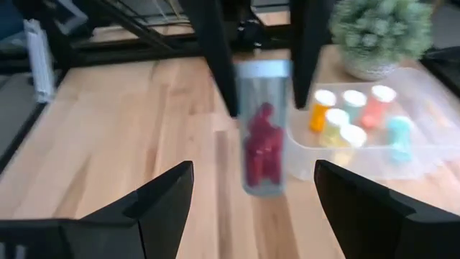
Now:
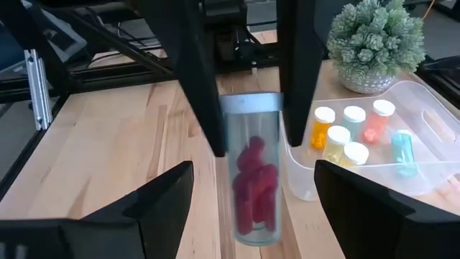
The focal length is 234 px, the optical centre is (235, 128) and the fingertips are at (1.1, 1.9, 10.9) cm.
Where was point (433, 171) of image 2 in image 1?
[426, 157]
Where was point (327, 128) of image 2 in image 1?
[326, 111]
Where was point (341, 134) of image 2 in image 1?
[339, 117]
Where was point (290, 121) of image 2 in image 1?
[297, 89]
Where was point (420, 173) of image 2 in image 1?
[414, 159]
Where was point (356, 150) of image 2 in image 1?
[353, 132]
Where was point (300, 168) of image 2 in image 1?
[299, 148]
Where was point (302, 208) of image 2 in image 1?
[297, 187]
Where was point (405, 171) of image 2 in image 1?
[400, 156]
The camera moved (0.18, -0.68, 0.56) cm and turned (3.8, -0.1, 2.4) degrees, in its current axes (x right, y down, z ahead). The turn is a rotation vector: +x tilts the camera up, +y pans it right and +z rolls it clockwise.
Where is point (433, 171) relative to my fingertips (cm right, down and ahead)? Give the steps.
Same point in image 1: (426, 157)
Lens distortion: small
With the camera's turn undone = (426, 157) rotated by (-3.8, 0.1, -2.4) degrees = (430, 165)
Disparity in y = 165 - 171 = -6 px, too small to triangulate
Depth by eye ~ 24.3 cm
Right of the camera ~ 20.9 cm
Down from the camera ~ 4.5 cm
From the fingertips = (right, down, depth) - fingertips = (20.9, 4.5, 24.3) - (1.1, 1.9, 10.9) = (19.8, 2.6, 13.4) cm
If I closed now, would that point be between the fingertips? no
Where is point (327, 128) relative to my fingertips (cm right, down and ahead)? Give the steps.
Same point in image 1: (326, 111)
Lens distortion: small
With the camera's turn undone = (326, 111) rotated by (-3.8, 0.1, -2.4) degrees = (326, 123)
Disparity in y = 123 - 128 = -5 px, too small to triangulate
Depth by eye ~ 30.9 cm
Right of the camera ~ 12.3 cm
Down from the camera ~ -0.1 cm
From the fingertips = (right, down, depth) - fingertips = (12.3, -0.1, 30.9) - (1.1, 1.9, 10.9) = (11.2, -2.0, 20.0) cm
If I closed now, would that point be between the fingertips? no
